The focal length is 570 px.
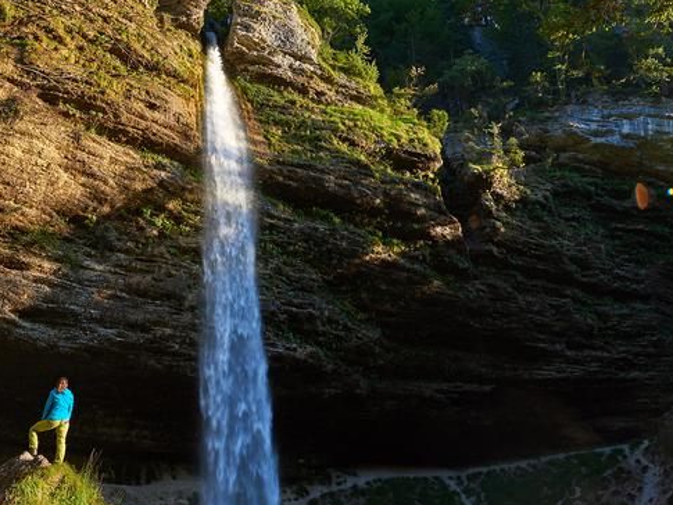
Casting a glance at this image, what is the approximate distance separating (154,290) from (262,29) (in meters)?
9.22

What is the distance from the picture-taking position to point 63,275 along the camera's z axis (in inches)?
465

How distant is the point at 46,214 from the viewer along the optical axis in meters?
11.6

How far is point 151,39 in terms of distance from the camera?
14493 millimetres

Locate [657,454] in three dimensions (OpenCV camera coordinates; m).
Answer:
(11.05, 6.91, 19.48)

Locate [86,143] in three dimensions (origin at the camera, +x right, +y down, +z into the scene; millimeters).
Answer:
(-5275, -2328, 12086)

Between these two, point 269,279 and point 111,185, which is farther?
point 269,279

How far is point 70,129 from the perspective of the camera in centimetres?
1191

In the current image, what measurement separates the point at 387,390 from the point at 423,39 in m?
21.6

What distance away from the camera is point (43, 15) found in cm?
283

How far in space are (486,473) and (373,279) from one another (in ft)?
29.1

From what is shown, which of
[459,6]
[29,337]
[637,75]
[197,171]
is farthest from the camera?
[459,6]

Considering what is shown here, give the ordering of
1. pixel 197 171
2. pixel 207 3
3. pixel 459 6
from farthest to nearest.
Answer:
pixel 459 6, pixel 207 3, pixel 197 171

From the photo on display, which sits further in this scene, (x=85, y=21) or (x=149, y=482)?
(x=149, y=482)

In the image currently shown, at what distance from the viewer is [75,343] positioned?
11940 mm

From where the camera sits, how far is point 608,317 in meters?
19.3

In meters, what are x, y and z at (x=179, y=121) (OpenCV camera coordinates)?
(-3.72, -3.15, 13.55)

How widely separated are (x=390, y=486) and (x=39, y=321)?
11842mm

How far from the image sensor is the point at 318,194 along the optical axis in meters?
15.3

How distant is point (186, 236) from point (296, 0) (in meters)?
12.3

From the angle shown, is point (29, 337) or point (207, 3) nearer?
point (29, 337)

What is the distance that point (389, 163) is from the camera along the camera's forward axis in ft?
53.9

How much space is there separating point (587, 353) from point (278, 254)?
11362mm
